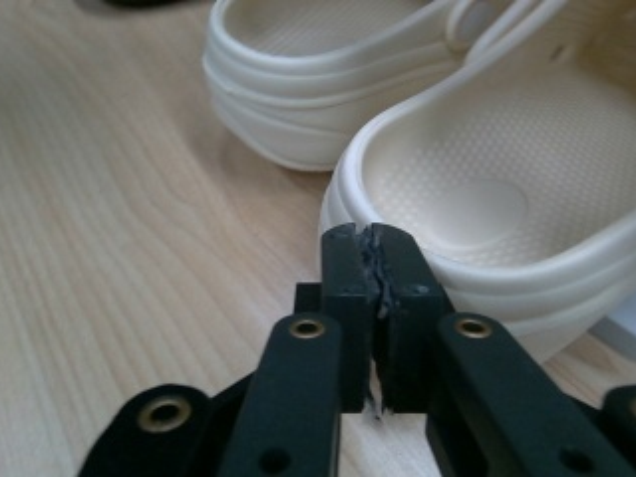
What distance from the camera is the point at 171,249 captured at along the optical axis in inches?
7.27

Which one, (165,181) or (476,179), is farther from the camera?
(165,181)

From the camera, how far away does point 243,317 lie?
167mm

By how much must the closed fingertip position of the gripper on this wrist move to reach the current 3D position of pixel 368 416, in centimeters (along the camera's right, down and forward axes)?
(0.5, 5.3, 3.2)

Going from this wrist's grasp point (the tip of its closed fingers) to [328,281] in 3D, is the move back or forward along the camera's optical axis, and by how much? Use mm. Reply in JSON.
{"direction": "back", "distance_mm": 30}

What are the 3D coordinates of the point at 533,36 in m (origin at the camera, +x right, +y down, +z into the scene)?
(0.083, -0.078, 0.164)

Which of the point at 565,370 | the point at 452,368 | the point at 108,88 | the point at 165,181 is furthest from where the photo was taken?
the point at 108,88

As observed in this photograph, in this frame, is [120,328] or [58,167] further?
[58,167]

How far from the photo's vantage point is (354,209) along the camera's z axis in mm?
110

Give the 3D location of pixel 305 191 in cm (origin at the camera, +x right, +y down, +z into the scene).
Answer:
(-0.6, -2.2, 20.3)

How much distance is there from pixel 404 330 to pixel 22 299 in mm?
162

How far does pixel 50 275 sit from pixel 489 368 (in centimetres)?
17.7

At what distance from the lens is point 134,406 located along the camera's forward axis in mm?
59

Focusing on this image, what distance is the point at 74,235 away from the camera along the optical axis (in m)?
0.19

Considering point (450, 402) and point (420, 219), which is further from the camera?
point (420, 219)

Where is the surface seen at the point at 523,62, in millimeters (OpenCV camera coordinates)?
(81, -70, 168)

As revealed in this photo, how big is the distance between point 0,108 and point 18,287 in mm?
122

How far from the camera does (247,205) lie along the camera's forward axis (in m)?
0.20

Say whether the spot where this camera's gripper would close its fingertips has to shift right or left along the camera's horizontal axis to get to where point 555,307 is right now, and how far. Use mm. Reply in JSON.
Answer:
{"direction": "right", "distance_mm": 45}

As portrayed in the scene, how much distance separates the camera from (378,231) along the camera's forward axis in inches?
3.86

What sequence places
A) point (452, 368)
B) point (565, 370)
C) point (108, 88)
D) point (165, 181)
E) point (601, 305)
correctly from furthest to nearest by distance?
point (108, 88), point (165, 181), point (565, 370), point (601, 305), point (452, 368)

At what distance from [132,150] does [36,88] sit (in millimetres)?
83

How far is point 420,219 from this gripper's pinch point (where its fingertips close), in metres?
0.06

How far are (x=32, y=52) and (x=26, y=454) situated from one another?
23.8 centimetres

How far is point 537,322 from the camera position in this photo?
0.345 ft

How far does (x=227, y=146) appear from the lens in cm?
22.0

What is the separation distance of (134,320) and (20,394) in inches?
1.67
